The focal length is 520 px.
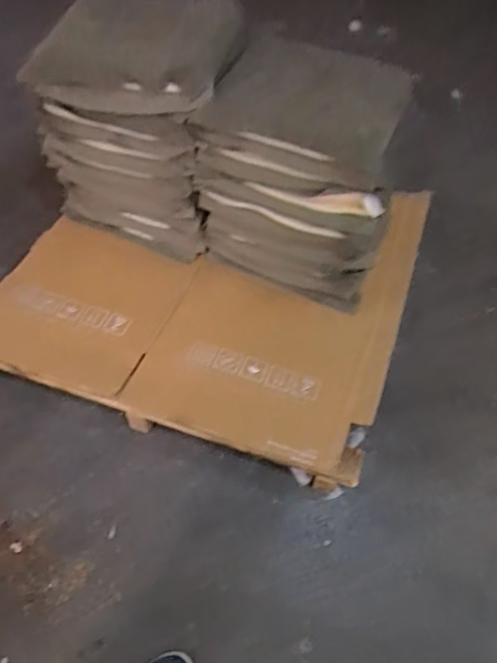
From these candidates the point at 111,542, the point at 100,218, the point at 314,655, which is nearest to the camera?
the point at 314,655

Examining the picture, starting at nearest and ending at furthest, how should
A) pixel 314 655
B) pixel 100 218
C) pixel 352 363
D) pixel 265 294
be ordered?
pixel 314 655 → pixel 352 363 → pixel 265 294 → pixel 100 218

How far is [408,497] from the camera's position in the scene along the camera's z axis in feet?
4.118

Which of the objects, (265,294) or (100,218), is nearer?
(265,294)

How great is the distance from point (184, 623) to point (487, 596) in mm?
656

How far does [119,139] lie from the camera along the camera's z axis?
52.92 inches

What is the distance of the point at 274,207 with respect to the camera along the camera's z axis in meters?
1.290

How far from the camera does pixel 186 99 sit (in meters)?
1.181

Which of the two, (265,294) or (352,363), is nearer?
(352,363)

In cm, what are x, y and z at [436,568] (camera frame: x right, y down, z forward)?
(42.1, 53.1, 117.2)

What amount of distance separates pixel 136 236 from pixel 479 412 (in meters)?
1.117

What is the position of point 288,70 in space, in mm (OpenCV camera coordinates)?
(95, -618, 1238)

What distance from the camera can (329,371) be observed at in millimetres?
1329

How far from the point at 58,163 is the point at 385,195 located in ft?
3.025

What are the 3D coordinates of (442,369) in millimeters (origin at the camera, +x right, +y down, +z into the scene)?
(549, 108, 1478)

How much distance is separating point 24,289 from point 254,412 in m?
0.739

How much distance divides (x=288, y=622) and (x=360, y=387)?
1.791 feet

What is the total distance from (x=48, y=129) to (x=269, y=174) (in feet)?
2.070

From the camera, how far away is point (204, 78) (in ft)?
3.792

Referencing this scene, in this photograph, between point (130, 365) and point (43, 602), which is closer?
point (43, 602)

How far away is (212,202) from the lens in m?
1.352

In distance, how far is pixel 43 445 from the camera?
1.327m

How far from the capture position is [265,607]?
1128 mm
